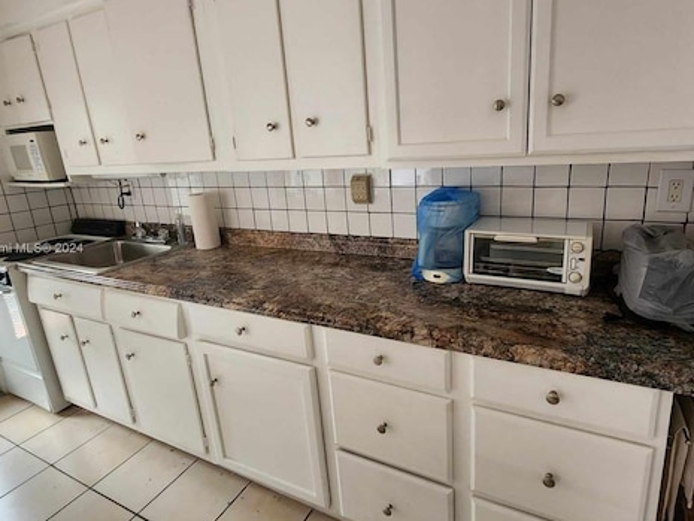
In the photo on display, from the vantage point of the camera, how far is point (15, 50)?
218cm

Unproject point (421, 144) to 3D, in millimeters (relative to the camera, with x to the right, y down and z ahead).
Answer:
(237, -366, 1225)

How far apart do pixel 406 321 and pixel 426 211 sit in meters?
0.44

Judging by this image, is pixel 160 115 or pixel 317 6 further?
pixel 160 115

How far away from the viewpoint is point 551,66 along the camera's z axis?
1.00 m

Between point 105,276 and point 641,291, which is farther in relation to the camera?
point 105,276

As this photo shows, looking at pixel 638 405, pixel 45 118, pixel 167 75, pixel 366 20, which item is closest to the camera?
pixel 638 405

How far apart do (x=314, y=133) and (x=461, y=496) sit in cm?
128

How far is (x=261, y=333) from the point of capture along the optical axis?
142cm

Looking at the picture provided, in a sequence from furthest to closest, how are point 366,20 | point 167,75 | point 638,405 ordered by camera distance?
point 167,75 → point 366,20 → point 638,405

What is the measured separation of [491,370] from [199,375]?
119cm

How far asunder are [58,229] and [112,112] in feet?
4.51

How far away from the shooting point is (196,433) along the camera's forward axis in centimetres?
181

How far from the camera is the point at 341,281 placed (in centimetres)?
152

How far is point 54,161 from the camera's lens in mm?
2337

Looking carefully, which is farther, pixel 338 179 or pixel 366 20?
pixel 338 179

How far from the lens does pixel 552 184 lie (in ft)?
4.47

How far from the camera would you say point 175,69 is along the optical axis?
1.64 m

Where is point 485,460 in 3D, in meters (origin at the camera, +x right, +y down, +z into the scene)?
(0.39, 0.56, 1.12)

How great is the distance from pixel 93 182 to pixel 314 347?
2.17m

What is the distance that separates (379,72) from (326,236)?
84 cm

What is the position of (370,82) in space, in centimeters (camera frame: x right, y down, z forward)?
(8, -58, 127)

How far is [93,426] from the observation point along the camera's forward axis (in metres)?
2.37
